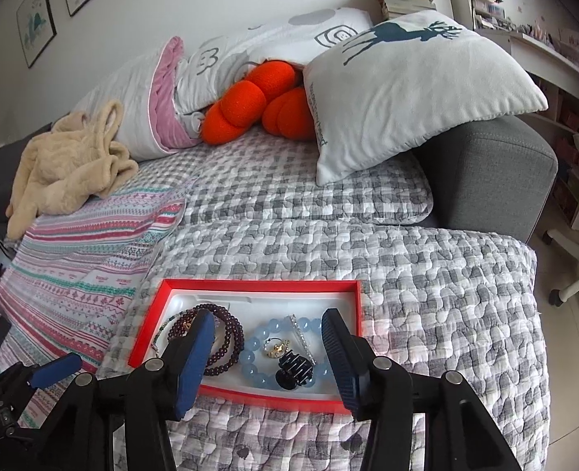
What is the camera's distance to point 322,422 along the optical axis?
16.0 cm

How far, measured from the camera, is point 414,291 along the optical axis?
23.4cm

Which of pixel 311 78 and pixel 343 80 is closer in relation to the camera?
pixel 343 80

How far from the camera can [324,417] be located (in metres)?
0.163

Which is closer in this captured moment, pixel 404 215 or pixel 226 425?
pixel 226 425

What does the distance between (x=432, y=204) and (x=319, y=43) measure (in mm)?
562

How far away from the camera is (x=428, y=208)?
346 mm

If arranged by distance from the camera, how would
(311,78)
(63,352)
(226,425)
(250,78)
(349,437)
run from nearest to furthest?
(349,437)
(226,425)
(63,352)
(311,78)
(250,78)

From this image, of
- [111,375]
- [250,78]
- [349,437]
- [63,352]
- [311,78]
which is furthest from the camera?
[250,78]

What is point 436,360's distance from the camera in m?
0.176

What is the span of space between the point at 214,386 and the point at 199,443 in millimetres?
82

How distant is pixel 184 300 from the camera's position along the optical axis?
224mm

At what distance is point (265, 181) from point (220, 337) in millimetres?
333

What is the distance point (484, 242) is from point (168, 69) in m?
1.016

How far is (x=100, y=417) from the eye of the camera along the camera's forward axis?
45 millimetres

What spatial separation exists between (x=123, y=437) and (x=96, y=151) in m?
0.805

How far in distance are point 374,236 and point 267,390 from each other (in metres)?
0.224

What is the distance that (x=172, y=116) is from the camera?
70.2 cm

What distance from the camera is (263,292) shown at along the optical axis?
21.2cm

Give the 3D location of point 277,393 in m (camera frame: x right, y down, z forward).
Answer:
(-0.006, 0.101, 0.141)

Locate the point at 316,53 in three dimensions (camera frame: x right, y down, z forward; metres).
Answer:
(0.084, -0.505, 0.569)

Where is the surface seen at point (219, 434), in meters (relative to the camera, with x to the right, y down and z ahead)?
(-0.055, 0.166, 0.158)

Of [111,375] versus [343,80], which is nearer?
[111,375]
